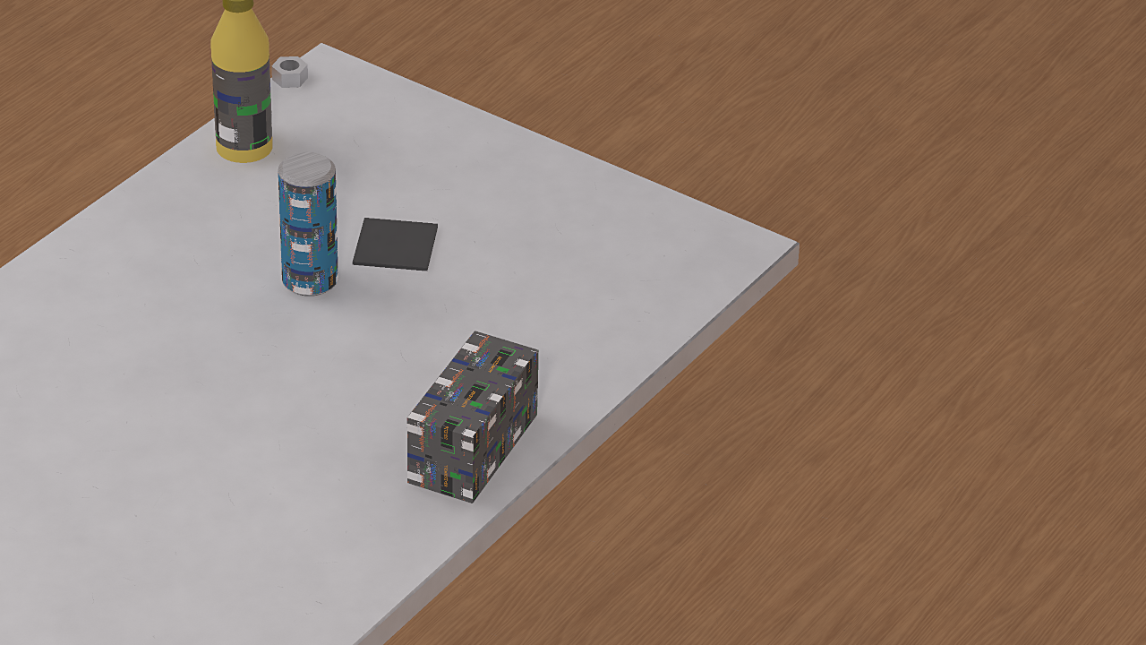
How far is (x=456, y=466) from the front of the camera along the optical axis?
2820mm

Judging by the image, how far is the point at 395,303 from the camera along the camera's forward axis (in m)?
3.063

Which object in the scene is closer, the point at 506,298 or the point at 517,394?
the point at 517,394

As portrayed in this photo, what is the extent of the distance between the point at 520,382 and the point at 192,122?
1890 mm

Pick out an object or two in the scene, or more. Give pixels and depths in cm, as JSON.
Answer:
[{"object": "bottle", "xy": [241, 84], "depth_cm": 317.9}, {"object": "nut", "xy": [289, 72], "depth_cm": 333.6}]

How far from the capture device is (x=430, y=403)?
2.826 meters

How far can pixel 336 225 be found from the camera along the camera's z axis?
9.972 feet

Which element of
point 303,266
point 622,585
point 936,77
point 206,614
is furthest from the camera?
point 936,77

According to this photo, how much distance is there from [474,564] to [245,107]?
915mm

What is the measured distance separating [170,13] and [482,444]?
220.5cm

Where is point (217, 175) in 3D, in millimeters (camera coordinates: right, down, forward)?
(-352, -146, 3219)

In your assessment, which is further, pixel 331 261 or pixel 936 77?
pixel 936 77

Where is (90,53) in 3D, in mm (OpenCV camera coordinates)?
(-710, -396, 4794)

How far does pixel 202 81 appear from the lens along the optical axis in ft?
15.563

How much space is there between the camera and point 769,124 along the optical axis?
469.2cm

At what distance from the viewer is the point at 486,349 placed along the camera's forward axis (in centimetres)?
288.8

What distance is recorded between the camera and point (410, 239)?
123.46 inches

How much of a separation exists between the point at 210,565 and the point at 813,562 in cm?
133.0
